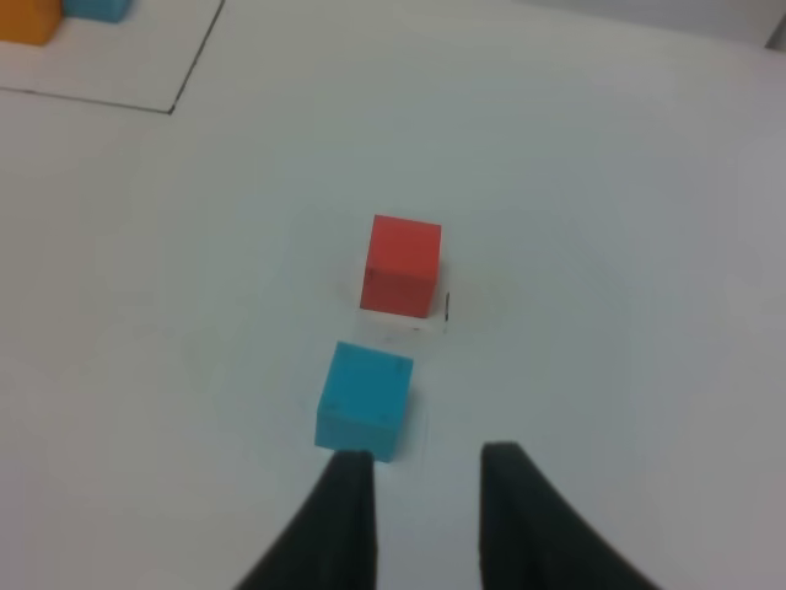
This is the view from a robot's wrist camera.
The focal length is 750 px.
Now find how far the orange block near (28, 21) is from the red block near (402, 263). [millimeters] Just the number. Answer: 331
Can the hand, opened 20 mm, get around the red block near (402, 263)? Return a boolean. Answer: False
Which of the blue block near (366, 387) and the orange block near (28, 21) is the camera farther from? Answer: orange block
